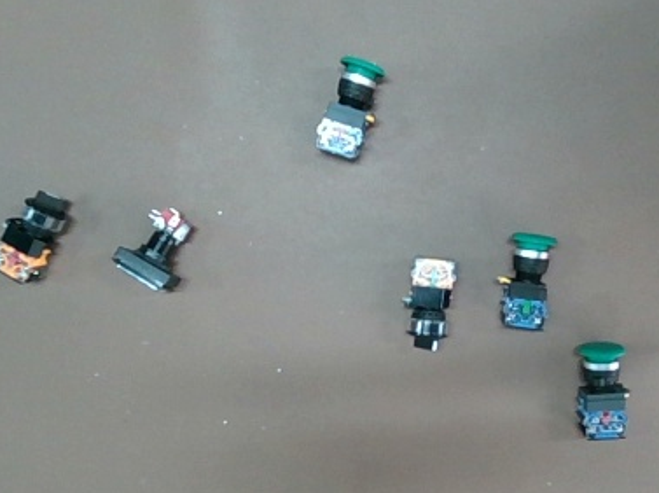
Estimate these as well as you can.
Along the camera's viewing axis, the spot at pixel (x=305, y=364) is 58.5 cm out.
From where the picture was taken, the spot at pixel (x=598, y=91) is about 55.4 cm away.
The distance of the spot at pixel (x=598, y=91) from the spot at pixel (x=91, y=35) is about 42.9 cm.
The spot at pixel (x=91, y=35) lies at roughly 60.1 cm from the camera.
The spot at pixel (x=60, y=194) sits 60.7 cm from the camera.
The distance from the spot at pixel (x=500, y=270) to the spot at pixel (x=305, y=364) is 18.7 cm.
